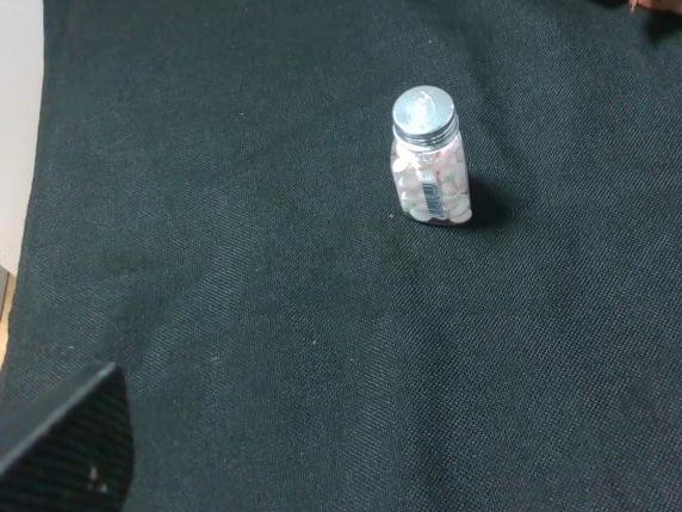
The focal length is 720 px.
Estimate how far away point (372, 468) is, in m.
0.349
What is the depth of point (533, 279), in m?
0.388
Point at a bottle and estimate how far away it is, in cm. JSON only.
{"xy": [429, 162], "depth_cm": 36.6}
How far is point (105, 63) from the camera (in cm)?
52.8
